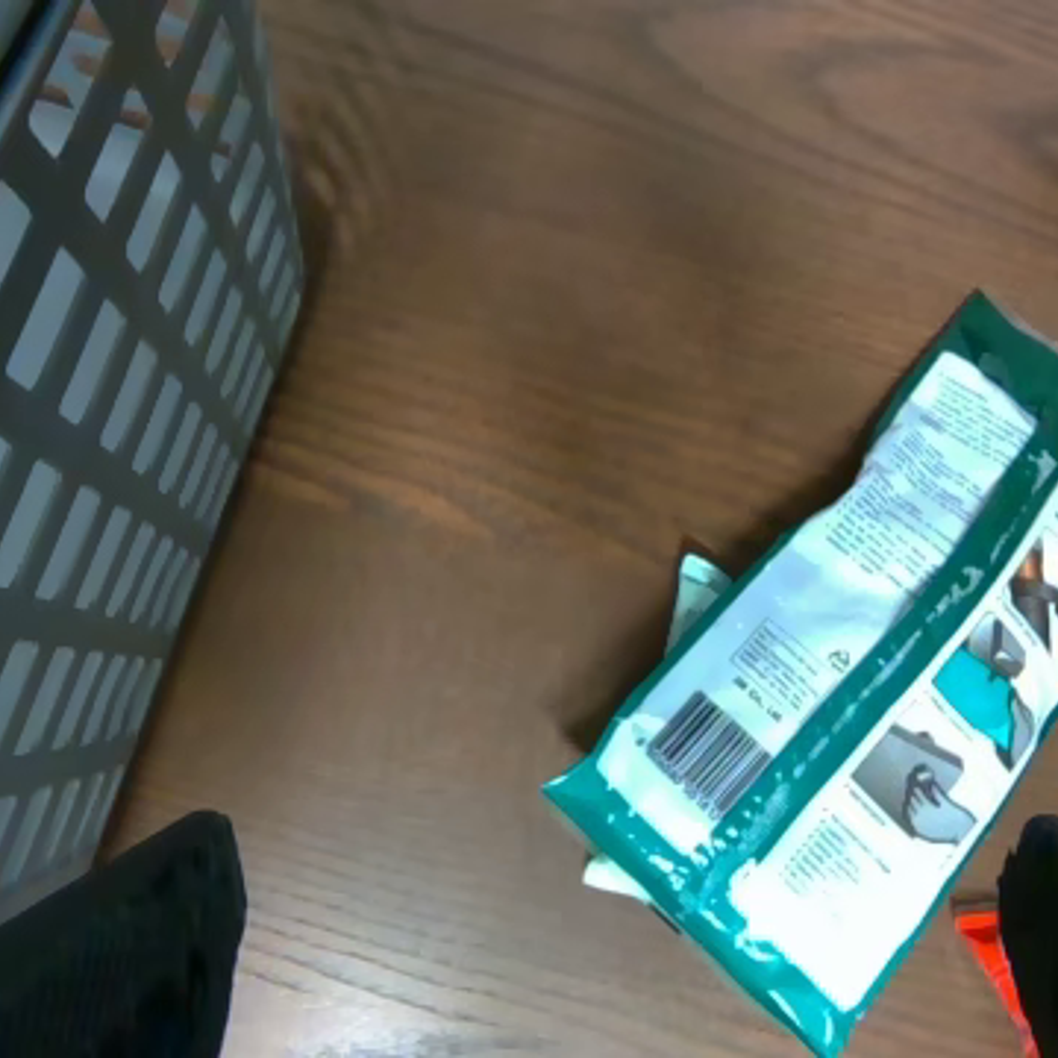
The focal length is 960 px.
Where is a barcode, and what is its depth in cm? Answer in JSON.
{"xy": [703, 747], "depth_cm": 33.9}
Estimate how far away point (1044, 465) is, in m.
0.394
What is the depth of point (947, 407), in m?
0.396
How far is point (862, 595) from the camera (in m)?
0.360
